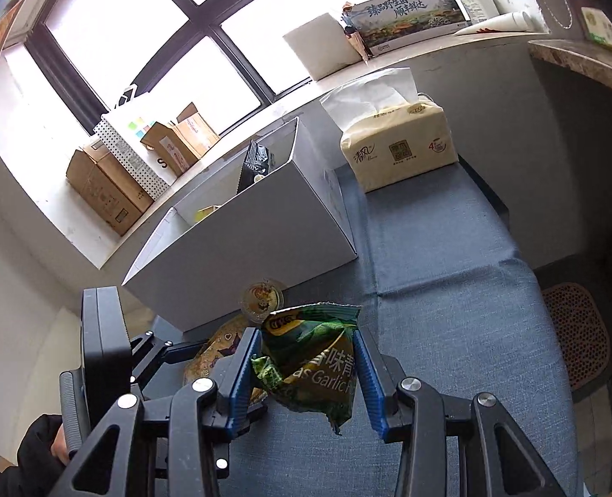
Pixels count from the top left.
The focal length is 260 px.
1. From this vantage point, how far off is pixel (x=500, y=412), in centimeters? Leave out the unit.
5
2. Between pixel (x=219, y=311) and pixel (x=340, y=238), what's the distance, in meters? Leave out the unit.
0.18
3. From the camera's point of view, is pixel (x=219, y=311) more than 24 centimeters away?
Yes
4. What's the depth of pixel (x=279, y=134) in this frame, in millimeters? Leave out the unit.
373
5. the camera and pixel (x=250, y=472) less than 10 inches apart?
Yes
